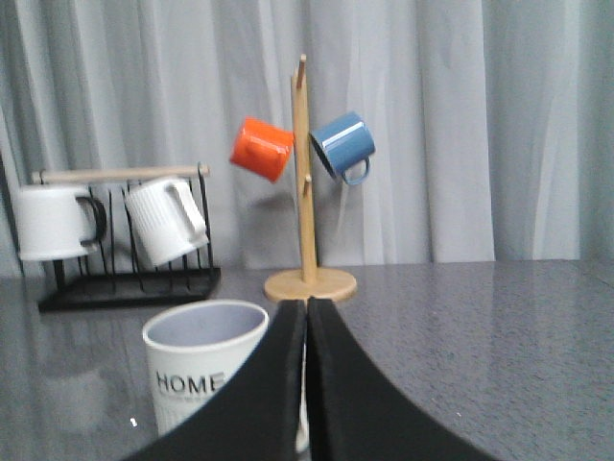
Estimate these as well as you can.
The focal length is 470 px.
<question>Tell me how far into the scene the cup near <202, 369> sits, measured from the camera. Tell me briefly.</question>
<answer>Close to 28 cm.</answer>
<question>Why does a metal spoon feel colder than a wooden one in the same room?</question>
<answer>Metal conducts heat away from your hand faster than wood does, so it feels colder even at the same temperature.</answer>
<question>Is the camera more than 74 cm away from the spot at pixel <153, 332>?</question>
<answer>nope</answer>
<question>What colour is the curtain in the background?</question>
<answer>The curtain is a pale grey or white.</answer>
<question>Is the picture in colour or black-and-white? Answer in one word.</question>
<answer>Colour</answer>
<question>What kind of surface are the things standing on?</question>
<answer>A dark grey, speckled surface</answer>
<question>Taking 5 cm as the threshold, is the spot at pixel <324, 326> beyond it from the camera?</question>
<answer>yep</answer>
